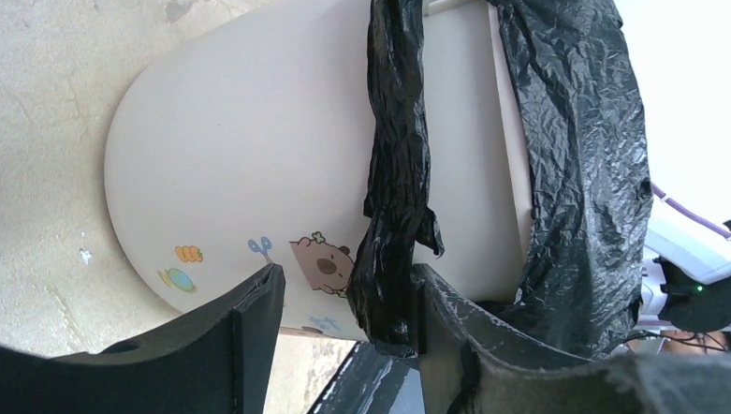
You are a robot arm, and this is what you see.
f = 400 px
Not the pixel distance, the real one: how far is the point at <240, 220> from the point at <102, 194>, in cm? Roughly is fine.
The point at <240, 220> and the point at <102, 194> sit about 12 cm from each other.
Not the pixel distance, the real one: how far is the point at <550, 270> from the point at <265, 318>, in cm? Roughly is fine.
The point at <550, 270> and the point at <265, 318> sit about 9 cm from each other.
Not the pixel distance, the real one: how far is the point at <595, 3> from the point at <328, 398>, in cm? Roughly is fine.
The point at <595, 3> and the point at <328, 398> sit about 41 cm from each other.
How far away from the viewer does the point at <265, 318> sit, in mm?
The point at <265, 318> has a depth from the camera of 119 mm.
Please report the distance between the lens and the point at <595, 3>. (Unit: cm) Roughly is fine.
The z-distance from the camera to the point at <595, 3> is 12 cm.
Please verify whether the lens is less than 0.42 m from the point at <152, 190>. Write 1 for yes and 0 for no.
1
